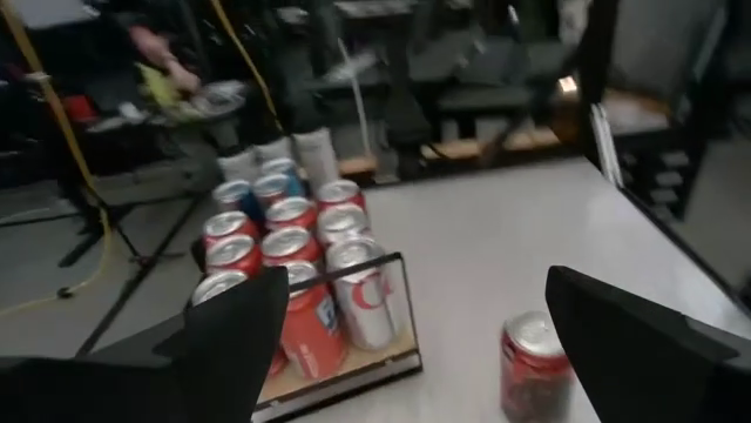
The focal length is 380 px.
the red canned beverage @ (232, 254) forward offset from the gripper tips along the tool axis ... 26.7 cm
the red canned beverage @ (232, 254) lateral offset from the gripper axis ... left: 16.6 cm
the red can @ (340, 192) forward offset from the gripper tips along the tool axis ... 36.5 cm
required lateral move for the red can @ (340, 192) ... left
